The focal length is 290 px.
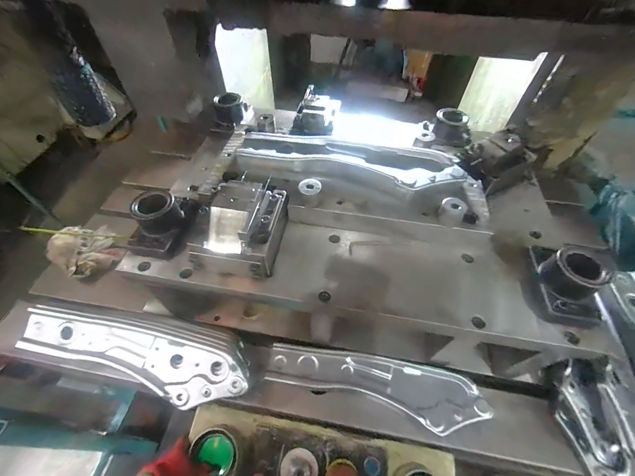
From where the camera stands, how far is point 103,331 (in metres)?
0.54

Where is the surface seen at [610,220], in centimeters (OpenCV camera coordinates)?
(168.1, -9.9, 165.0)

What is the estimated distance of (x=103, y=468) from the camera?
843 millimetres

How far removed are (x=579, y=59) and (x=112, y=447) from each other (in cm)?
176.9

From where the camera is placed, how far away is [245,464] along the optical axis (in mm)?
531

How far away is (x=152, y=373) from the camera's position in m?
0.51

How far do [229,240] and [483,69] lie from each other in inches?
47.43

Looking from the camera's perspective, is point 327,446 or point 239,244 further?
point 327,446

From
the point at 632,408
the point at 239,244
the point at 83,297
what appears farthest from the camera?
the point at 83,297

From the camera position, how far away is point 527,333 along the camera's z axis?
1.469 ft

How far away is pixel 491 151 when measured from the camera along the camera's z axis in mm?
569

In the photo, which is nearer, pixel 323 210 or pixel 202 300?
pixel 323 210

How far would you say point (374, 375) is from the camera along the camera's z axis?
590 millimetres

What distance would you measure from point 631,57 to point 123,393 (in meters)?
1.81

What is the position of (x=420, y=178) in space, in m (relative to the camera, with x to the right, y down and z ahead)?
(0.192, -0.111, 0.534)

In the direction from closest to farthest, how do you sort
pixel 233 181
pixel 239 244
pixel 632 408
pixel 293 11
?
pixel 239 244
pixel 233 181
pixel 632 408
pixel 293 11

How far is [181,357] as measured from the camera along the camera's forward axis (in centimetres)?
52.8

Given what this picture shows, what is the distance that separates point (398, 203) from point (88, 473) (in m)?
1.14

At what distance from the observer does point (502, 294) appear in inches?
19.05

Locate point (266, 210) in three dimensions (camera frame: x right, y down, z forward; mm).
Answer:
(-86, -46, 484)

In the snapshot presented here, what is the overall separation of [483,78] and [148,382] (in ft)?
4.59

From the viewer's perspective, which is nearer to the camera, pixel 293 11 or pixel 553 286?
pixel 553 286

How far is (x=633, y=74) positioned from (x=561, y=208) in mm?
417
